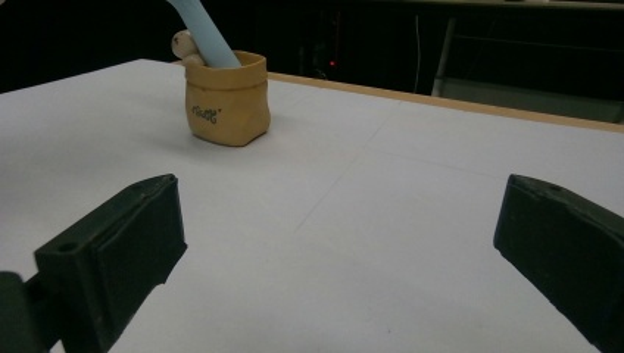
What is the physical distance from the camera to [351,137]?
0.333m

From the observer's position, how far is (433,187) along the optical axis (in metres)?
0.255

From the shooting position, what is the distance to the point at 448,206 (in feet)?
0.768

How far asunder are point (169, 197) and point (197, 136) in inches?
10.59

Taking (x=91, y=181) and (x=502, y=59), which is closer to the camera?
(x=91, y=181)

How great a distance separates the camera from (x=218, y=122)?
0.982ft

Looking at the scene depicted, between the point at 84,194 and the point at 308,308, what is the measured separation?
0.660 feet

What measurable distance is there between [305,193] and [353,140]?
0.103 metres

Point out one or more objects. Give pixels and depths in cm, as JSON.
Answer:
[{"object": "blue handle", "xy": [202, 37], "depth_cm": 27.8}]

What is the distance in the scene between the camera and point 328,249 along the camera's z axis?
0.655ft

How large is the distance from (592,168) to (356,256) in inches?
9.32

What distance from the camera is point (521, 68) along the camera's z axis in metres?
1.416

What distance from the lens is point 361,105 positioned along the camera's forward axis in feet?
1.358

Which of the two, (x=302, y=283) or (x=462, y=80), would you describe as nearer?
(x=302, y=283)

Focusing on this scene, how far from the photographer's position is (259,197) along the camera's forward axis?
24.5 centimetres

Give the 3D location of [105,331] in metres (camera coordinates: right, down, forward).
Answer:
(-0.038, 0.029, 0.059)

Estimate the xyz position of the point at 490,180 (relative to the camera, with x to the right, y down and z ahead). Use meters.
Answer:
(0.148, 0.003, 0.263)

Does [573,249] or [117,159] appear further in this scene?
[117,159]
